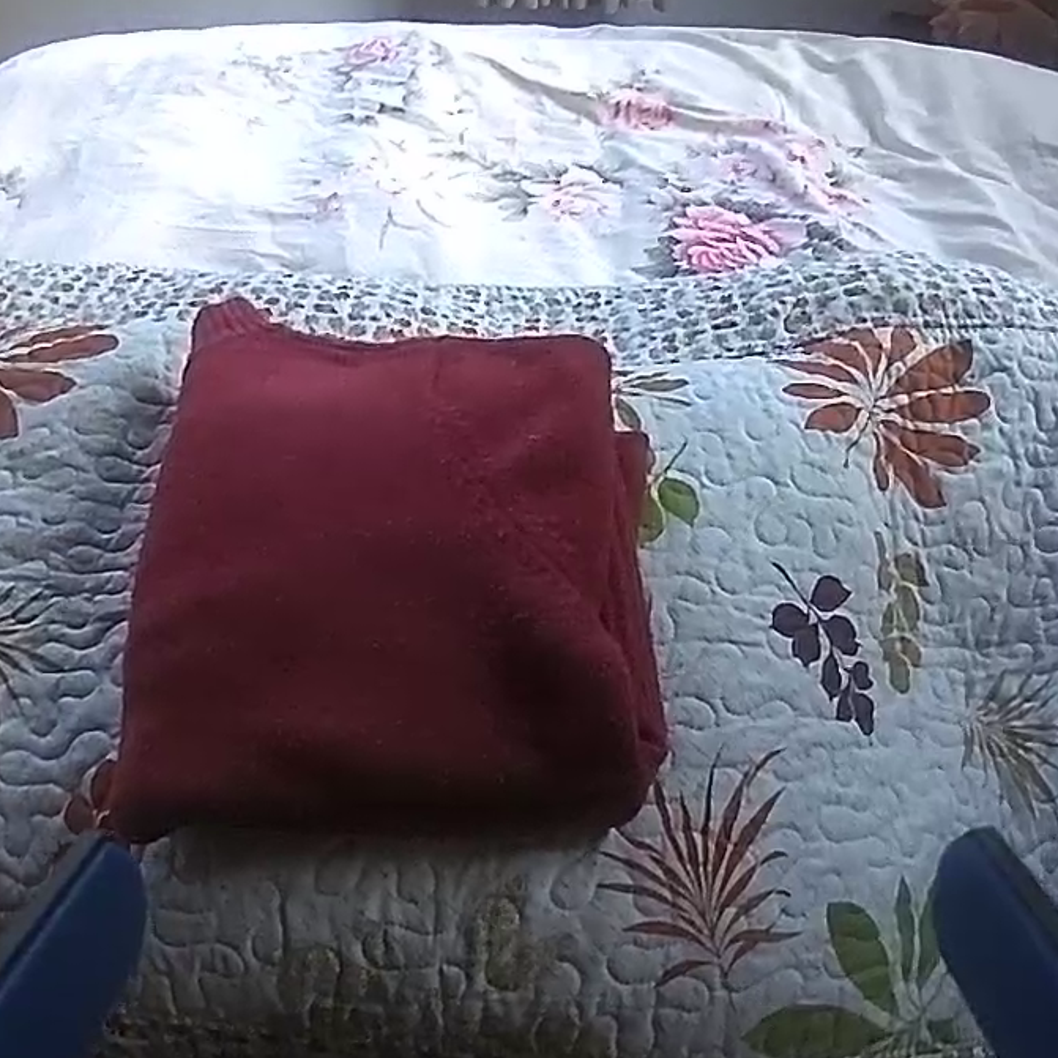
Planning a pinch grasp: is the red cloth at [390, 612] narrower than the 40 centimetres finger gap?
Yes.
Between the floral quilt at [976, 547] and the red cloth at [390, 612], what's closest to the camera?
red cloth
